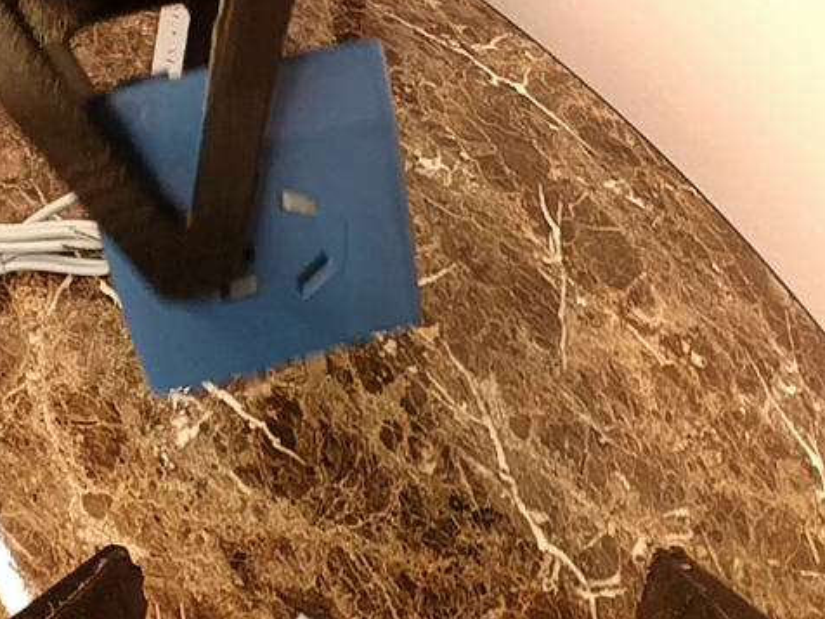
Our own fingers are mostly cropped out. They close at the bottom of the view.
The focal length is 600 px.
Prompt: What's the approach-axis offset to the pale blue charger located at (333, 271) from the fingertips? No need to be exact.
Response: 4 centimetres in the pointing direction.

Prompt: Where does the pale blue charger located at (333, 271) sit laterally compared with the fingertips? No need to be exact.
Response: 1 centimetre left.

